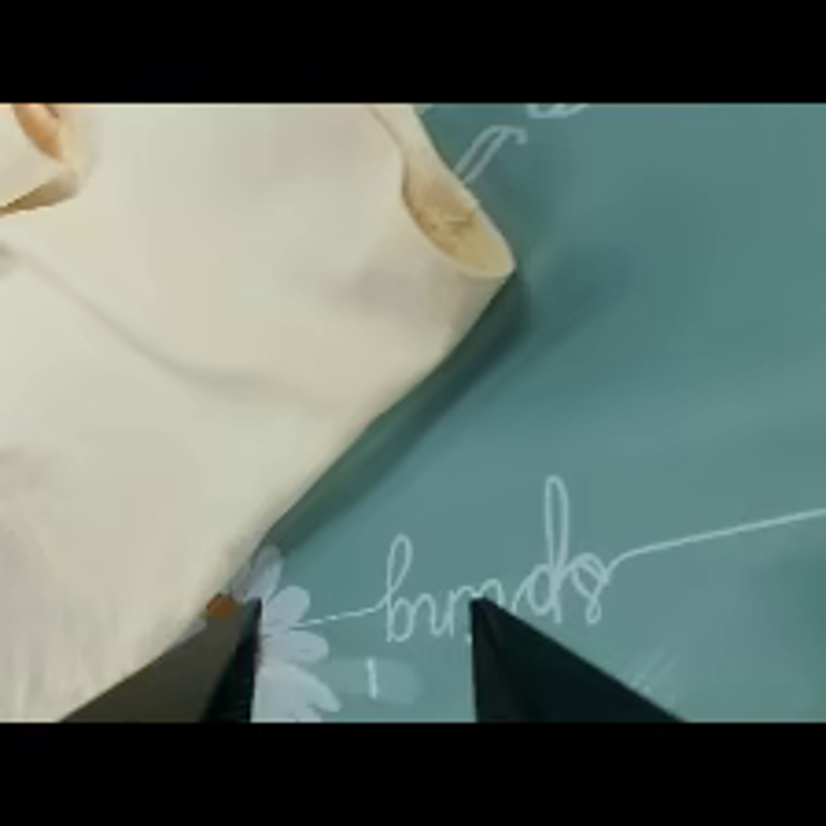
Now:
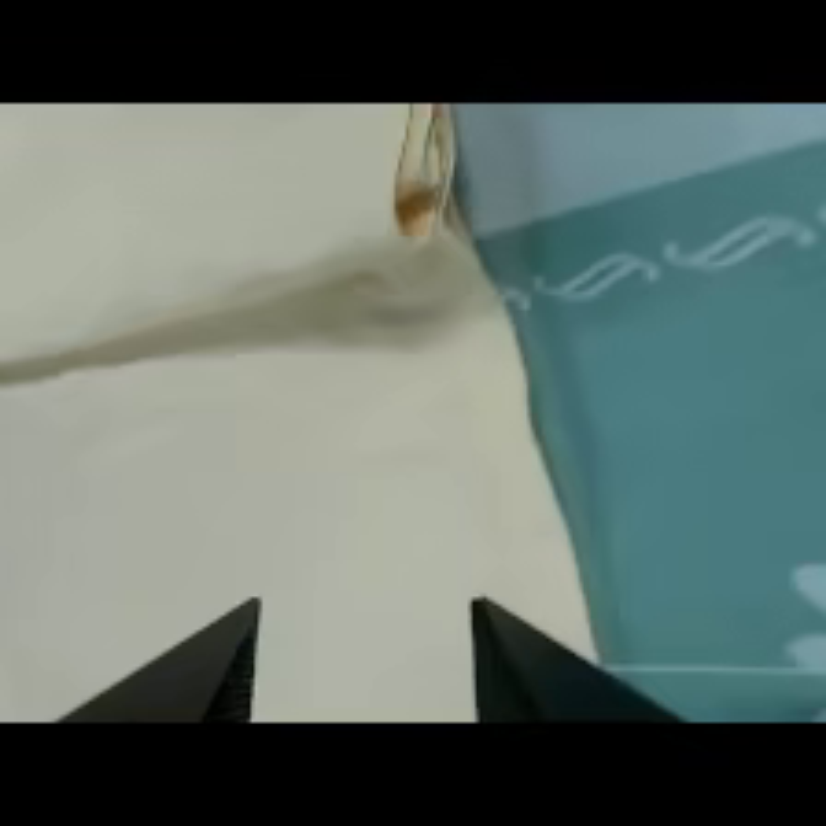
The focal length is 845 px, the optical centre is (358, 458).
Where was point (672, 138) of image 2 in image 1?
out of view
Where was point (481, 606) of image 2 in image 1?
on the gripper
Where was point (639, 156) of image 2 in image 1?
out of view
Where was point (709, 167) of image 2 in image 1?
out of view
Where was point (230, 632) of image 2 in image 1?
on the gripper
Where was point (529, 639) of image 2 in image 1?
on the gripper
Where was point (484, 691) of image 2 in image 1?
on the gripper
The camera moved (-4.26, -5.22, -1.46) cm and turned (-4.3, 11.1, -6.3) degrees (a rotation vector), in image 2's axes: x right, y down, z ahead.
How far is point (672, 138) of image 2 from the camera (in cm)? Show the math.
Same point in image 1: out of view, so can't triangulate
Depth by eye: about 20.3 cm
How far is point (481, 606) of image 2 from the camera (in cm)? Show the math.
Same point in image 1: it moves with the camera, so can't triangulate
Depth by eye: about 19.1 cm
